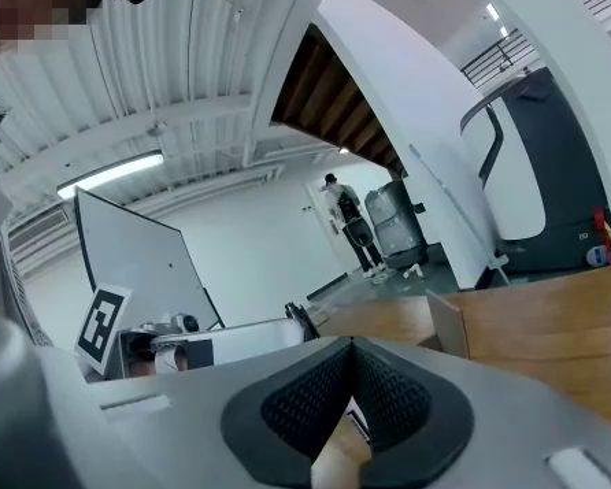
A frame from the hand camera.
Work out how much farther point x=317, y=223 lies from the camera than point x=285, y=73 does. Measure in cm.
224

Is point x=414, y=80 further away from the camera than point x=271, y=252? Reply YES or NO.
NO.

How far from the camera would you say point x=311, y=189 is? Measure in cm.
395

